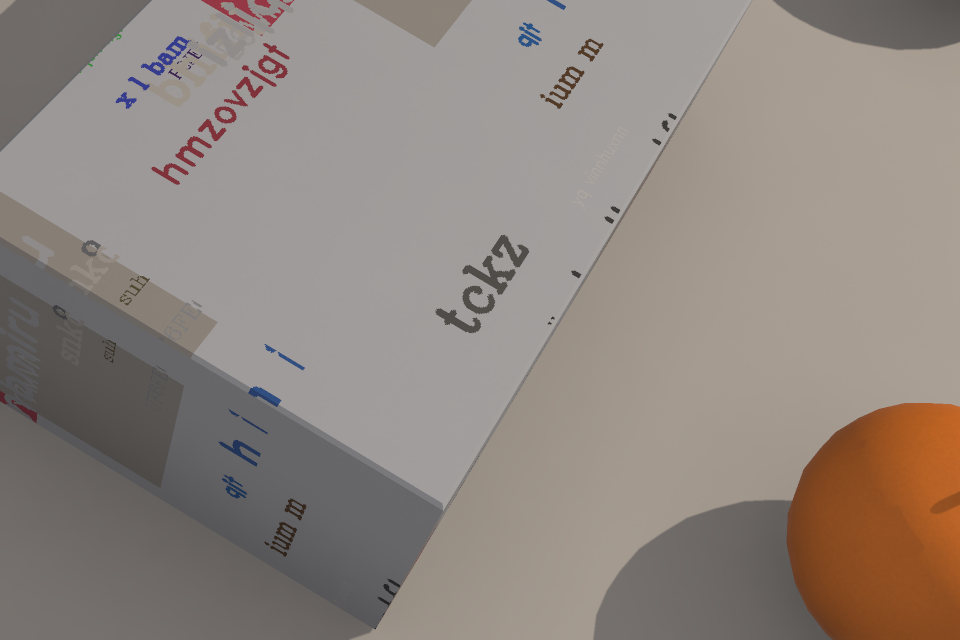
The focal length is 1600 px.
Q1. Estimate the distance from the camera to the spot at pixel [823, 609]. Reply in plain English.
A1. That's 345 millimetres.

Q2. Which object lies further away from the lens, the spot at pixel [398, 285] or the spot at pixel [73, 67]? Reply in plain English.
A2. The spot at pixel [73, 67] is further away.

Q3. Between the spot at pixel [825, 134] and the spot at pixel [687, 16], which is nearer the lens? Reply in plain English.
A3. Pretty sure it's the spot at pixel [687, 16].

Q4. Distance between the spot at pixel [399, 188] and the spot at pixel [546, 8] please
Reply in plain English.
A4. Looks like 68 millimetres.

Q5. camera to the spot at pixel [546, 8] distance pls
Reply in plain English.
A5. I'd say 367 millimetres.

